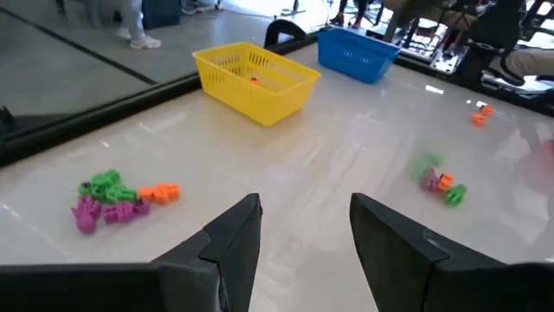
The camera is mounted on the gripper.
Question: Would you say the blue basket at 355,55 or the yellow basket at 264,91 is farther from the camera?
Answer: The blue basket.

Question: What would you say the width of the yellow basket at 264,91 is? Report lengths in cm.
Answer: About 16.5 centimetres.

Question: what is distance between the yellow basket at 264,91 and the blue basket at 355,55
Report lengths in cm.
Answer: About 29.1 centimetres.

